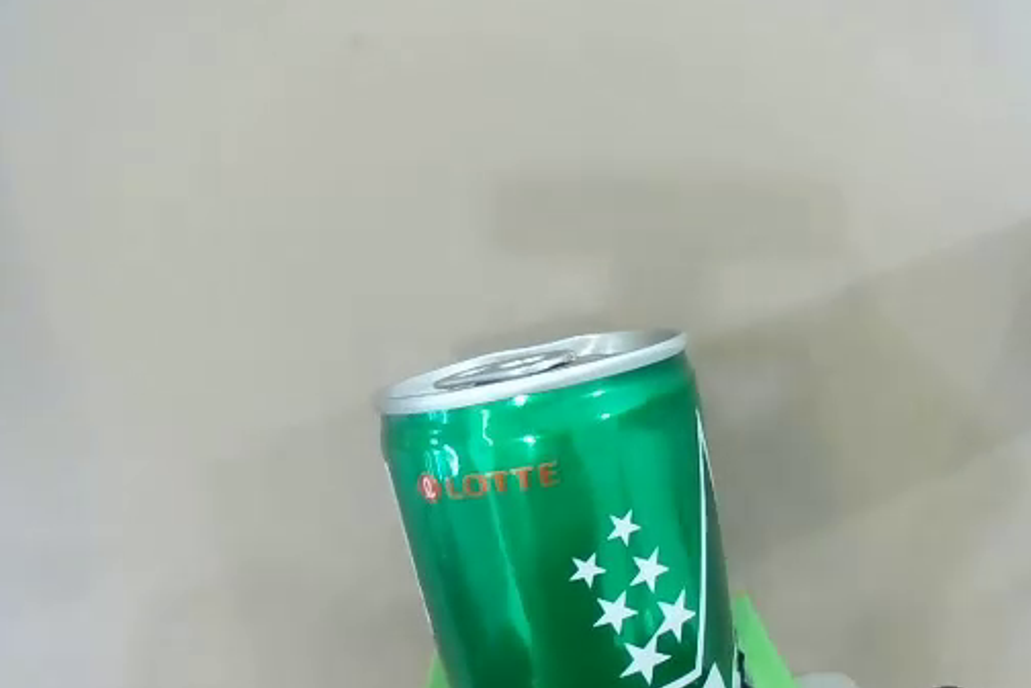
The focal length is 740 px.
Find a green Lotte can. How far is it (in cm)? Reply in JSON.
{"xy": [551, 471], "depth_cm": 9.6}
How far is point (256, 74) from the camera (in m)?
0.158
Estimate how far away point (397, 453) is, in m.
0.106
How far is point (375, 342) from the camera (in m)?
0.172
